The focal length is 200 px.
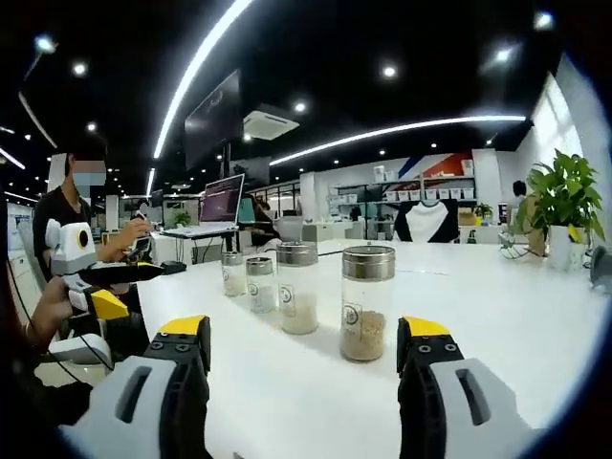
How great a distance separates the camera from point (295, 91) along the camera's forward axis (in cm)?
260.4

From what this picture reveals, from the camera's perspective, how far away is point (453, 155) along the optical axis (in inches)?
151.48

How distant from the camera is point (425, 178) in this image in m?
4.302

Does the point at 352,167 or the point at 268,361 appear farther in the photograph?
the point at 352,167

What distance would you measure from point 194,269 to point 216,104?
76.2cm

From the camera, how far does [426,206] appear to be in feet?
3.696

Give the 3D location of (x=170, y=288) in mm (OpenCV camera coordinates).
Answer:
(-323, 143, 398)

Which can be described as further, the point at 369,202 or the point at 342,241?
the point at 369,202

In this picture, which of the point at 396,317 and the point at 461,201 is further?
the point at 461,201

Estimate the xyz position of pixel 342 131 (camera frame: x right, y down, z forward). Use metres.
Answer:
(0.878, -2.219, 4.139)

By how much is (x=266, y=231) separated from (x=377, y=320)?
2.354 m

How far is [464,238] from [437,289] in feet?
8.339

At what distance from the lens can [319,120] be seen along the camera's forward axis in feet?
11.797

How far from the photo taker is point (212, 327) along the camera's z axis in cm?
25.4

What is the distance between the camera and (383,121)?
3.587 m

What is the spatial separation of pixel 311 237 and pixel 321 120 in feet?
7.767

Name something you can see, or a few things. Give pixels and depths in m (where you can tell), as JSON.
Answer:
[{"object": "white table", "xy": [535, 325]}, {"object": "brown-filled end bottle", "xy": [366, 302], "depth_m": 0.175}]

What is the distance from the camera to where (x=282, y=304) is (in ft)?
0.823
